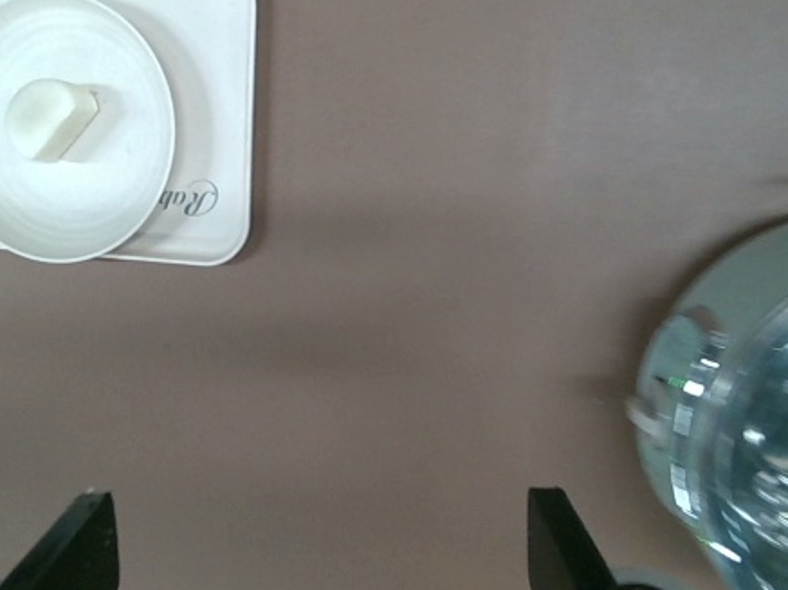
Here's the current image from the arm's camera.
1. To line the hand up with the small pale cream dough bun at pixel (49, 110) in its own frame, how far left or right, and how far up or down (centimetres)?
left: 21.1 centimetres / up: 11.8 centimetres
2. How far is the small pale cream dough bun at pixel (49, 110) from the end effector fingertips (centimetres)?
42.2 centimetres
